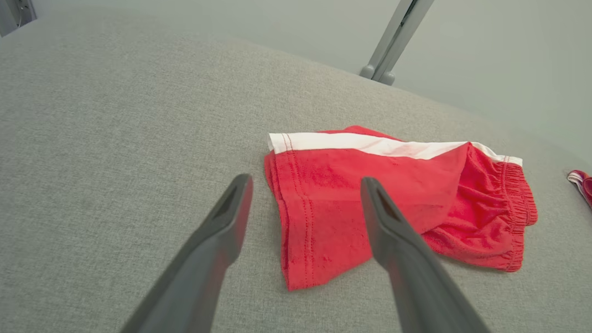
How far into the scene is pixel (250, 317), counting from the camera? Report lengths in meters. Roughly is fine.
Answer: 0.18
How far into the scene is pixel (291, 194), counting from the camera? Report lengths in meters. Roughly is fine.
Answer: 0.22
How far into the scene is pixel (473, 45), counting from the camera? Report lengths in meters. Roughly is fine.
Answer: 0.75
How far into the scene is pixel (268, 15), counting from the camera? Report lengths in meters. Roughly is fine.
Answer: 0.72
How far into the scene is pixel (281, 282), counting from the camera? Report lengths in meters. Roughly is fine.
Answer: 0.20
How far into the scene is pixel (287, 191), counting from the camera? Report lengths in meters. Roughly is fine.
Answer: 0.23
